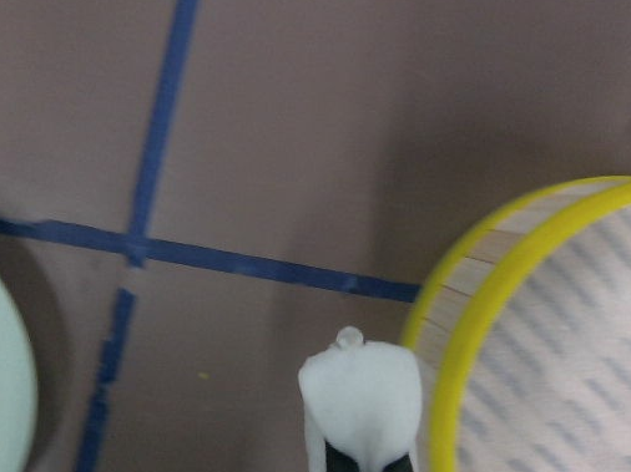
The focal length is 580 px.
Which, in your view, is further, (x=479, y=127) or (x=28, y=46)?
(x=479, y=127)

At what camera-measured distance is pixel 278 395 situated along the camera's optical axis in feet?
0.958

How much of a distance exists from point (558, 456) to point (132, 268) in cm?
21.0

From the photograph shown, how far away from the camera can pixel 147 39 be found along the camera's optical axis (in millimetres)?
266

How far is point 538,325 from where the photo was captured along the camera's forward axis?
244 millimetres

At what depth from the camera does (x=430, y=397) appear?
21.4cm

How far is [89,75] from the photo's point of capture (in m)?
0.262

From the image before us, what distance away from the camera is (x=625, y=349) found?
0.253 meters

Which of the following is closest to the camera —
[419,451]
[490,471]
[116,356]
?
[419,451]

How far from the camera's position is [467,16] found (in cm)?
29.9

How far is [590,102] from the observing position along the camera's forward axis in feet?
1.048

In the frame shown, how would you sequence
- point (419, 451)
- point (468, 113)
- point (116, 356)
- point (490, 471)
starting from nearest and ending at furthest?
1. point (419, 451)
2. point (490, 471)
3. point (116, 356)
4. point (468, 113)

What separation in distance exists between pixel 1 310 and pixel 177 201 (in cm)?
9.1

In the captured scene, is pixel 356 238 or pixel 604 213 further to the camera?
pixel 356 238

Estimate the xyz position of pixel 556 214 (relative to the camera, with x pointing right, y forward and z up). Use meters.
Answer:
(0.095, 0.229, 0.008)

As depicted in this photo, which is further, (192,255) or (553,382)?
(192,255)

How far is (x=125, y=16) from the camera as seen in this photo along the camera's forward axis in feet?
0.864

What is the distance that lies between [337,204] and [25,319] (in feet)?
0.510

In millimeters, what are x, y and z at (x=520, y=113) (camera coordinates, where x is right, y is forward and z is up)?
(109, 310, 65)

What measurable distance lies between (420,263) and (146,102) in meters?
0.154

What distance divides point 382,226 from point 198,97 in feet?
0.354

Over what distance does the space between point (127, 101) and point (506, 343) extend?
19.8 centimetres

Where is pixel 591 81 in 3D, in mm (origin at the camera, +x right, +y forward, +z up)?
(151, 319, 84)
